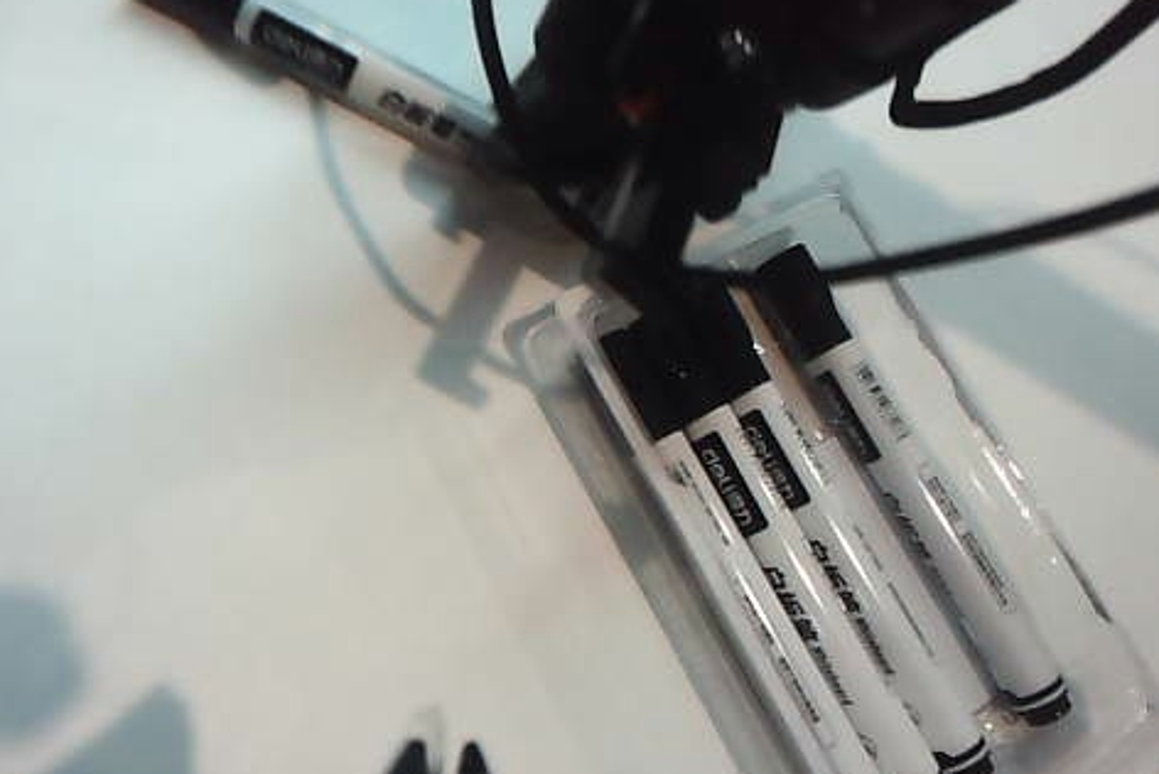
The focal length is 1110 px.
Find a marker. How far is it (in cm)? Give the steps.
Location: (860, 406)
Opposite edges: (771, 259), (1058, 717)
Size in the image = sqrt((1058 - 771)^2 + (717 - 259)^2) = 540 px
Real size: about 14.0 cm
Distance from the camera = focal length * real size / size in the image = 1110 * 14.0 / 540 = 28.8 cm
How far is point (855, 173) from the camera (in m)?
0.353
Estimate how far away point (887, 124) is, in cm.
36.5
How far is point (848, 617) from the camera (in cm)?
28.3
